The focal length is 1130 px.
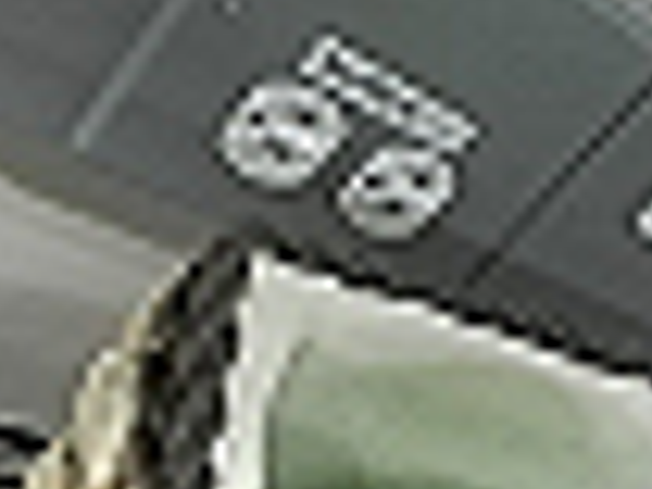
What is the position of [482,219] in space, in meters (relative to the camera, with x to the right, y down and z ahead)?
(0.049, -0.008, 0.351)

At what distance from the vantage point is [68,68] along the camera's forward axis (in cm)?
30.5

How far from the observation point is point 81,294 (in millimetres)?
415

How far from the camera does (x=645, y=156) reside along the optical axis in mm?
341

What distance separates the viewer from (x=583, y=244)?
0.363 metres

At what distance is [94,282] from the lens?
413mm

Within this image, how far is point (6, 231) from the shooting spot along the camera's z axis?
0.394 metres

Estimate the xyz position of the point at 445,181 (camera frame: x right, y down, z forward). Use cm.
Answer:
(3.6, -1.9, 34.0)

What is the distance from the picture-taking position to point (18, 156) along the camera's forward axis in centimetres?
37.6

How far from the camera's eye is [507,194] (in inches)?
13.61

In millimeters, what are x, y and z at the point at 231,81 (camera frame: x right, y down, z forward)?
(-23, -43, 310)

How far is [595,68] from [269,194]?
0.100 metres

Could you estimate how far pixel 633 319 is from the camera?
39.0cm
